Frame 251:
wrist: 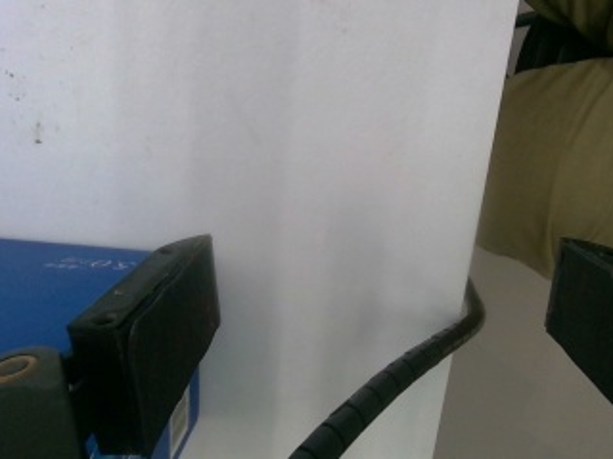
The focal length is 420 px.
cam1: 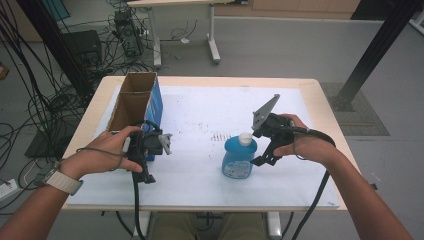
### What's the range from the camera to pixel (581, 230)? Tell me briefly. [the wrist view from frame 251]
It's roughly 29.3 centimetres from the lens.

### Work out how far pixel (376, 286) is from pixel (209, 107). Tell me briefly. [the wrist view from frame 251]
I'd say 12.0 centimetres.

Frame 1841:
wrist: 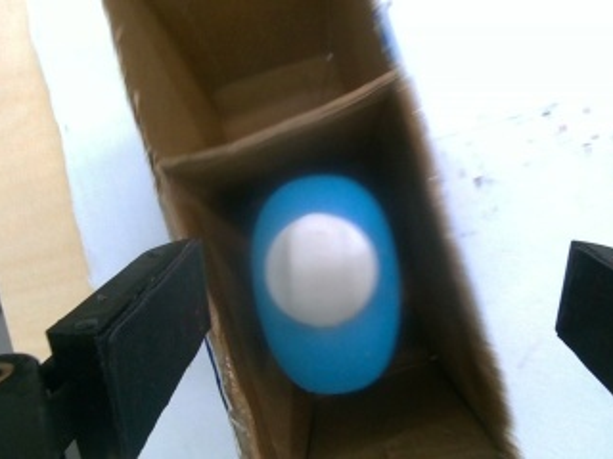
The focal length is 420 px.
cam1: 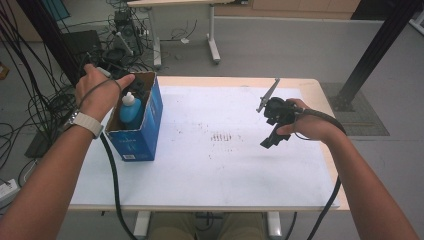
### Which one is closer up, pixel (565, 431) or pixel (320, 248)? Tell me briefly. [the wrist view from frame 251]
Pixel (320, 248) is closest.

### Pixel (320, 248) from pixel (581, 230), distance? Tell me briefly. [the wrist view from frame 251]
Just about 21.4 centimetres.

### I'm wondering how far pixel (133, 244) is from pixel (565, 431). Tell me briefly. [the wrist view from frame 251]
~111.5 centimetres

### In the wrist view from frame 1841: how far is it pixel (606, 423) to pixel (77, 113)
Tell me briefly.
~47.0 centimetres

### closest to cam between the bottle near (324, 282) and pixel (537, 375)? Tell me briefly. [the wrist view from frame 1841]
The bottle near (324, 282), I think.

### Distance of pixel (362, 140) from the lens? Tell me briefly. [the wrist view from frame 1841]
Depth: 22.5 centimetres.

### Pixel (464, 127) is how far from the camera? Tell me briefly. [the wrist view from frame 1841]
31.0 centimetres or so.

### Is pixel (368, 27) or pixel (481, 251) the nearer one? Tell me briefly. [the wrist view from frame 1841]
Pixel (368, 27) sits closer.

